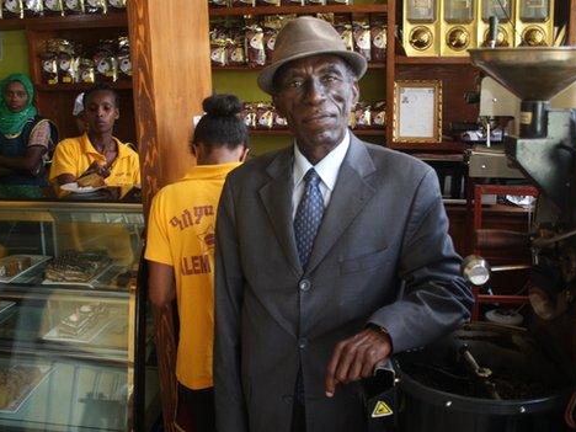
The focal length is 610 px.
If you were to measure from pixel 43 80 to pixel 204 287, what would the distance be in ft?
9.63

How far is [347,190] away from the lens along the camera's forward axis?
1.25 metres

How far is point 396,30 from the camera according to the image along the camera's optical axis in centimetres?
366

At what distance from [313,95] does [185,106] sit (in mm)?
909

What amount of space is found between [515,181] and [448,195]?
0.46 m

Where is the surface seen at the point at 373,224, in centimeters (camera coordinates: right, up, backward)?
(17, -2, -123)

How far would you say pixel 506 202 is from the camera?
3.33 meters

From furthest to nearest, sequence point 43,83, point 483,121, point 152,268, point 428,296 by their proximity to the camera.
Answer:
point 43,83 > point 483,121 > point 152,268 > point 428,296

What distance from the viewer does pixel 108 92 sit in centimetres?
298

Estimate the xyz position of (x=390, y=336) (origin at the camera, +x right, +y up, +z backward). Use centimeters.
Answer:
(18, -21, -106)

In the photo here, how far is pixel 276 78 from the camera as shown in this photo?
133 cm

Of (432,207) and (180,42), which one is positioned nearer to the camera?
(432,207)

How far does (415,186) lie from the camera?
122 cm

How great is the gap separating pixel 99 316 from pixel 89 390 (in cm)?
27

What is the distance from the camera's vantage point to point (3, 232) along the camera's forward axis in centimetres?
226

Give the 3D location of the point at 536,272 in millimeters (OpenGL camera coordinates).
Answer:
(480, -110, -1152)

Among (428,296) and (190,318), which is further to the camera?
(190,318)

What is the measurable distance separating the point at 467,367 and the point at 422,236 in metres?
0.27

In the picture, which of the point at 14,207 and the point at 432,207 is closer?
the point at 432,207

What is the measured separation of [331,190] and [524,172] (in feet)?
1.29

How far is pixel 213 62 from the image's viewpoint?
3.81m

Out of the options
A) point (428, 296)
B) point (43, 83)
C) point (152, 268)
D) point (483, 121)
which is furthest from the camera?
point (43, 83)

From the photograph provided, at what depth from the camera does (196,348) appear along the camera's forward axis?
185 cm
